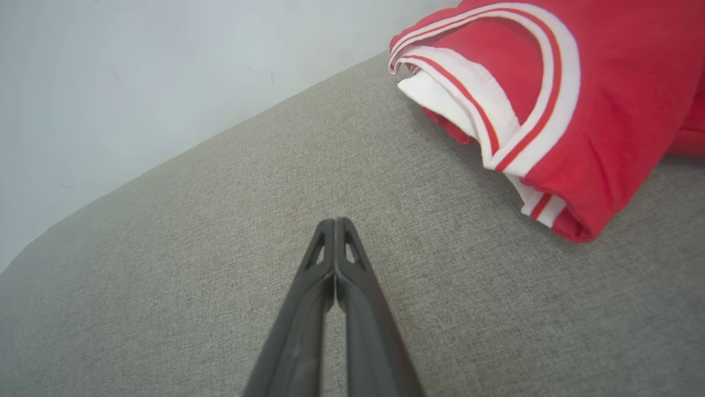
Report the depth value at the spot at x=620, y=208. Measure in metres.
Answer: 0.107
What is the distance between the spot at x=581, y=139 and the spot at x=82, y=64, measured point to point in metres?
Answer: 0.589
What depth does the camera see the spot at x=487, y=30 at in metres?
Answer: 0.156
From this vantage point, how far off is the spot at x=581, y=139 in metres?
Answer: 0.109
